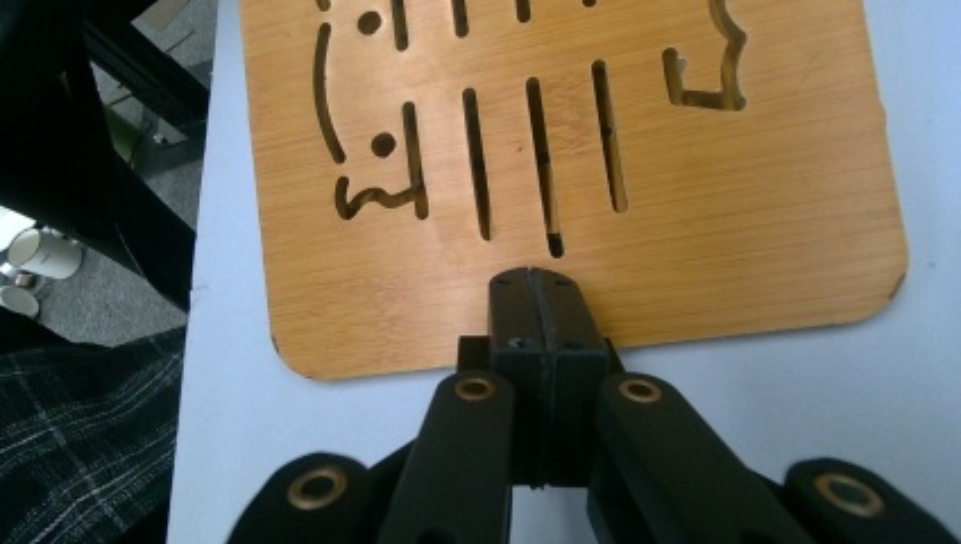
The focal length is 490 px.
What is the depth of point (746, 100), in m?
0.113
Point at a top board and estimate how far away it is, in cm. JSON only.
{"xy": [631, 143], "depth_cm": 11.6}
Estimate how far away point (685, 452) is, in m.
0.055
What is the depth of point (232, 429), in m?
0.126
